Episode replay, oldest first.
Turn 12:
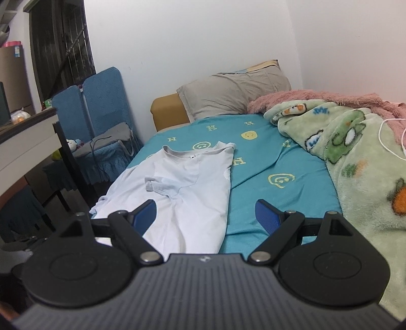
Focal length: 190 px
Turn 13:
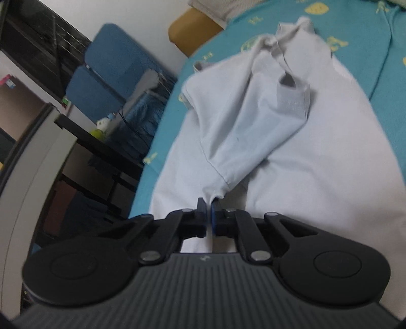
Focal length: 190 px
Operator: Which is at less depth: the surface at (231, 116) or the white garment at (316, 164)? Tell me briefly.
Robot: Closer: the white garment at (316, 164)
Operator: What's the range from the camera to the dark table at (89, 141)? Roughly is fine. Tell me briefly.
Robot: 25 inches from the camera.
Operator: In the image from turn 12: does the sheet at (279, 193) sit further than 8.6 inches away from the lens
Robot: Yes
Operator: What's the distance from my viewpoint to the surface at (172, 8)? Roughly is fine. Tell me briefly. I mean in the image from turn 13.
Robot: It's 30 inches away.
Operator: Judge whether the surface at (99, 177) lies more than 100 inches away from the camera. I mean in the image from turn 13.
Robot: No
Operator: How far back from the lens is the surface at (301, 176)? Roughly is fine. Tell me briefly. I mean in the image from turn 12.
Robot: Roughly 18 inches from the viewpoint.
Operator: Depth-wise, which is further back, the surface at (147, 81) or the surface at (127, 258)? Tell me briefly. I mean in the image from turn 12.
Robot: The surface at (147, 81), it's more distant.
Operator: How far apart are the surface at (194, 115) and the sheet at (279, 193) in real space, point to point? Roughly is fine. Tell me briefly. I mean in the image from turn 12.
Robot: approx 30 inches
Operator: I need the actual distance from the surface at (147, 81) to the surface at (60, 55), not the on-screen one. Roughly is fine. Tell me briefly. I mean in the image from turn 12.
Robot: About 40 inches.
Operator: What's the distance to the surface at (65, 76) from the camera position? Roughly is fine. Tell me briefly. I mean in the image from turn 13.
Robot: Around 47 inches.
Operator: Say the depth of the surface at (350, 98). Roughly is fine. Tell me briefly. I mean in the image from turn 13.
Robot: That's 5 inches.
